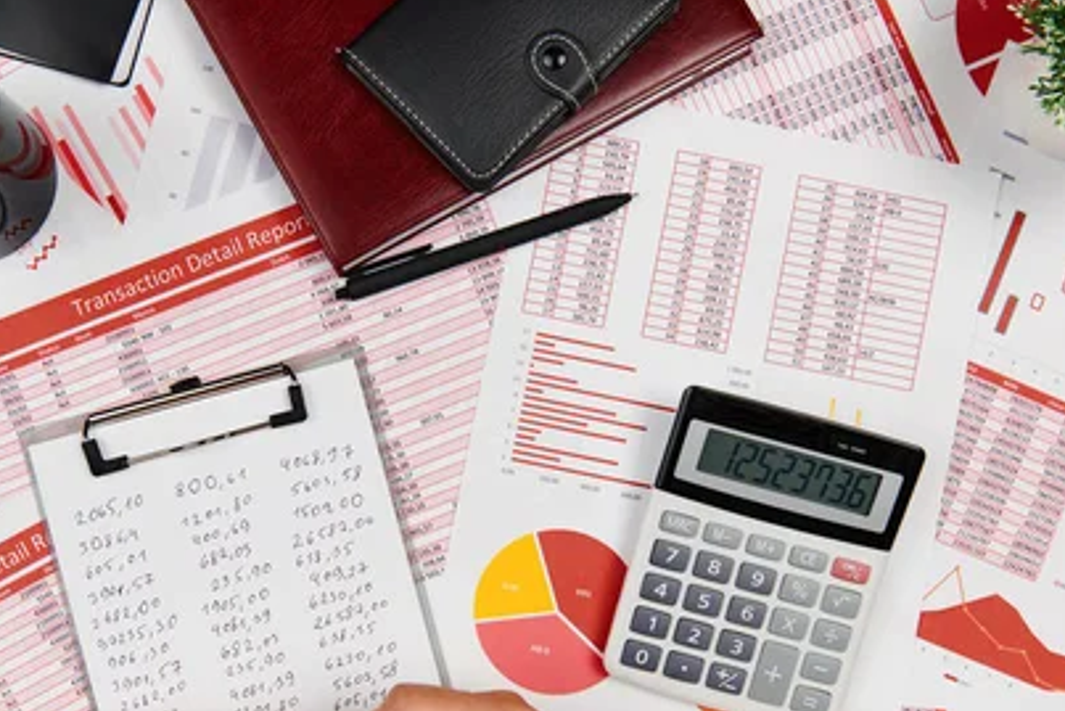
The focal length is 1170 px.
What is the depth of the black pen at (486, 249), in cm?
81.4
